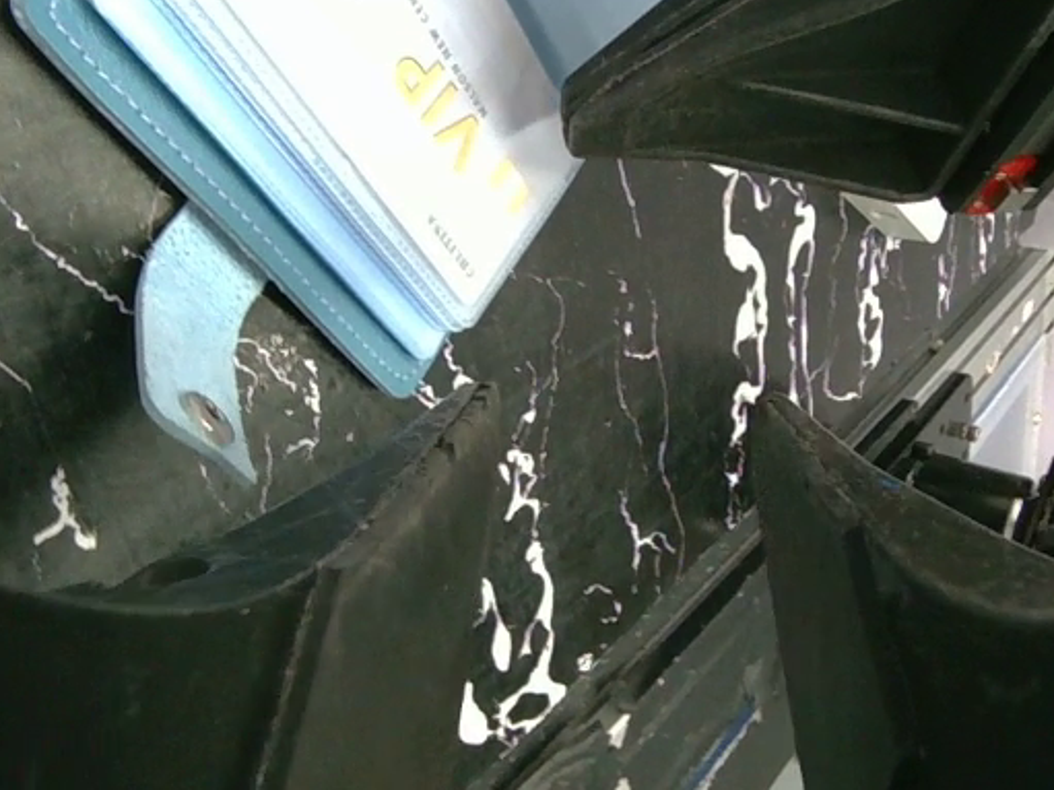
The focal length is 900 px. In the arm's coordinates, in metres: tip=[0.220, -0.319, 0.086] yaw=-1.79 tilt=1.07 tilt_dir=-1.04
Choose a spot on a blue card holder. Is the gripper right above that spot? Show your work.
Blue card holder: pixel (58, 17)
Spot straight below the gripper: (378, 344)
Error right in the image ≈ -0.053 m
Error up in the image ≈ 0.063 m
Image right, in the arm's axes = (cos(yaw), sin(yaw)) = (cos(-1.79), sin(-1.79)) = (-0.217, -0.976)
Image up, in the arm's axes = (-sin(yaw), cos(yaw)) = (0.976, -0.217)
Move = error right × image right + error up × image up = -0.053 × (-0.217, -0.976) + 0.063 × (0.976, -0.217) = (0.073, 0.038) m
New position = tip + move = (0.220, -0.319) + (0.073, 0.038) = (0.293, -0.281) m
Length of the move = √(0.073² + 0.038²) = 0.082 m
Lined up (within 0.02 m)? 0.082 ≥ 0.02, so no
